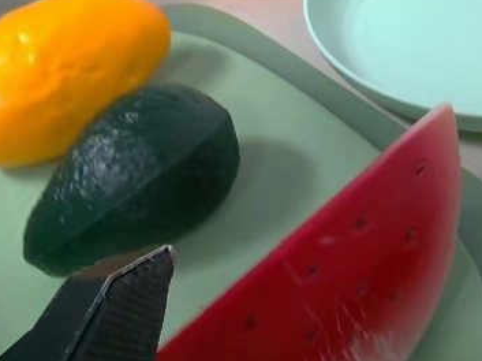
How long is the dark green avocado? Measure in inches. I make the dark green avocado about 3.3 inches.
